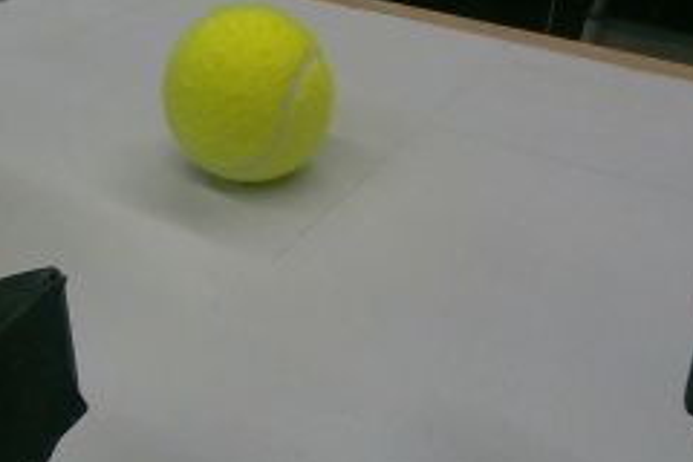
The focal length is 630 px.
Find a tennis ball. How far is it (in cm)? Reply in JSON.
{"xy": [246, 76], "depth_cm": 21.2}
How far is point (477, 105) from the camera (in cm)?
32.9
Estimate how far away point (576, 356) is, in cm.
18.9
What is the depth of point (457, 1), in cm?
163.5
